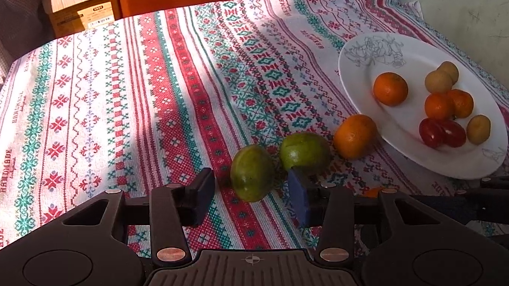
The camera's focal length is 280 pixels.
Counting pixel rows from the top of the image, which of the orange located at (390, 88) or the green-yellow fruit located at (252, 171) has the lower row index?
the orange
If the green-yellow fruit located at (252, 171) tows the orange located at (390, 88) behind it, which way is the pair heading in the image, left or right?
left
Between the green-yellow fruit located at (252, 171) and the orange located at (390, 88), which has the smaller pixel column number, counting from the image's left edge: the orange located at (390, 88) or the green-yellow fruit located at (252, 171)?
the green-yellow fruit
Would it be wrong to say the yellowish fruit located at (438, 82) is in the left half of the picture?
yes
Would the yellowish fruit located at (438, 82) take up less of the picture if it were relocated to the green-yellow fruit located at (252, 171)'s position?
no
